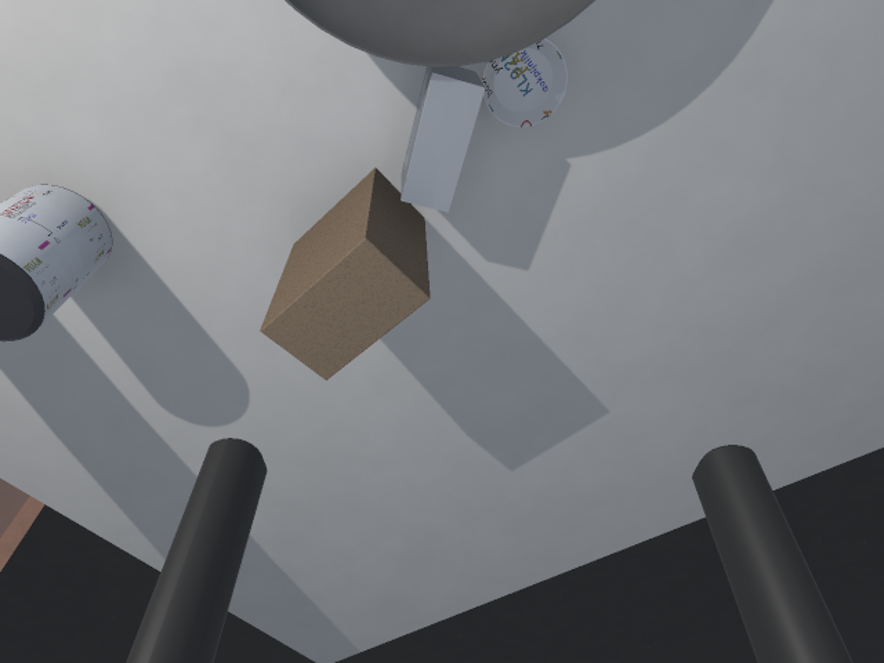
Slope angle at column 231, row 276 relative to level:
0 deg
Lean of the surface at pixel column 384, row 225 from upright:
0 deg
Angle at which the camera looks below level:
56 deg
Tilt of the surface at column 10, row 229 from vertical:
0 deg
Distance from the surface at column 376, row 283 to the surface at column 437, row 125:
11.2 cm
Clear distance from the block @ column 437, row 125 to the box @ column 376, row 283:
1.2 cm
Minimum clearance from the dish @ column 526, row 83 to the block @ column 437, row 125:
0.5 cm
